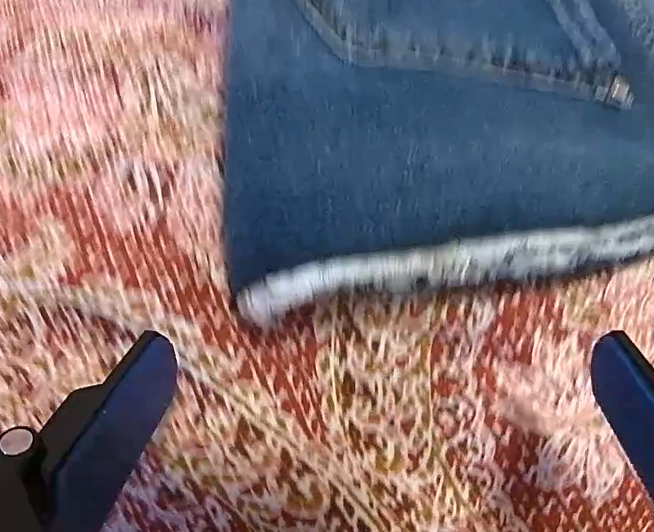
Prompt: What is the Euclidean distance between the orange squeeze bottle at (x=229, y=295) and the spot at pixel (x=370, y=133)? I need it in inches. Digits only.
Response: Not found

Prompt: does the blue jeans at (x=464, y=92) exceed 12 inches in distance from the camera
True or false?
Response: False

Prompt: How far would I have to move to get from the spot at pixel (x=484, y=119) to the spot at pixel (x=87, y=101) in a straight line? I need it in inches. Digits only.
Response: 5.0

